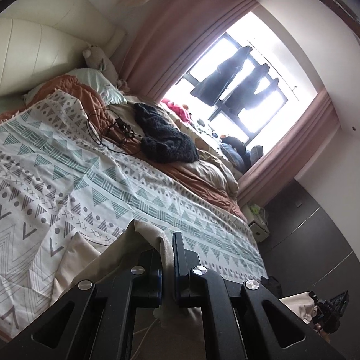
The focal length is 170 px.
What's the 3D distance the patterned bedspread at (27,180) to the black knitted garment at (166,139) (centimeters)?
87.5 centimeters.
How far off is the surface at (196,102) from whoever took this picture (centimeters)?
224.1 centimeters.
For this image, determine the depth of the black knitted garment at (166,139). (Unit: centimeters)
109.9 centimeters.
What's the depth of the patterned bedspread at (27,180) in this frame (centimeters)?
33.4 centimeters.
